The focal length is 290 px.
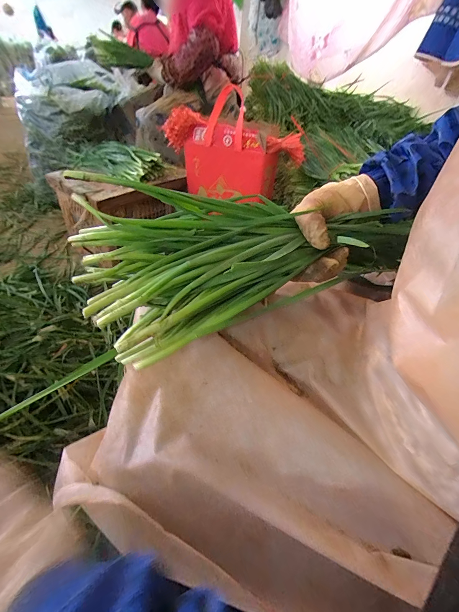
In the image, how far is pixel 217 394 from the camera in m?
0.260

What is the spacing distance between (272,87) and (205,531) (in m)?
1.487

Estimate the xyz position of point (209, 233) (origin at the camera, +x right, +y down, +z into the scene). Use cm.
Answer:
(-2.0, -7.2, 28.6)

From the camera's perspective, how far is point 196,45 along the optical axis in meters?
1.138

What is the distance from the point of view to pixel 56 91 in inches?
46.23

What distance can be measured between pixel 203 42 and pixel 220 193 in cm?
69.8

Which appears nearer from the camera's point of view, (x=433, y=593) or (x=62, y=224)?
(x=433, y=593)

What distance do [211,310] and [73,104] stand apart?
142.0cm

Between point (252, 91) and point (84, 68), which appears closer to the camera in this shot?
point (252, 91)

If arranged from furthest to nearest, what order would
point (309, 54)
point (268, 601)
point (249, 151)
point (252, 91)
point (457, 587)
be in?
point (309, 54) → point (252, 91) → point (249, 151) → point (268, 601) → point (457, 587)

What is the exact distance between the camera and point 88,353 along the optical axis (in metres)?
0.678

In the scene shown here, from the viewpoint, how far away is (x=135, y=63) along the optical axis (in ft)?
4.972

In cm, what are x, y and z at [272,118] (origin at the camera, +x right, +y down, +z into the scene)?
(18.0, -78.6, 120.3)

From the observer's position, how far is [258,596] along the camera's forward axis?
0.658 ft

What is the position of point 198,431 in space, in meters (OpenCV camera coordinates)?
(-0.027, 0.107, 0.247)

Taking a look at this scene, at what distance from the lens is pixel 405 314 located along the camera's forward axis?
7.73 inches

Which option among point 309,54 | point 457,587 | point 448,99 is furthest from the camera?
point 309,54

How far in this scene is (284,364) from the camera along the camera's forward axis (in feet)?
0.966

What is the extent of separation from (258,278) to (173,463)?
0.554 ft

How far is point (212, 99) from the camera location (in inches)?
53.39

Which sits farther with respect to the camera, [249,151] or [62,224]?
[62,224]

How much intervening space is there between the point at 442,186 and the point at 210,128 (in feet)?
2.947

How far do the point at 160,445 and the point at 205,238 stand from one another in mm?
189
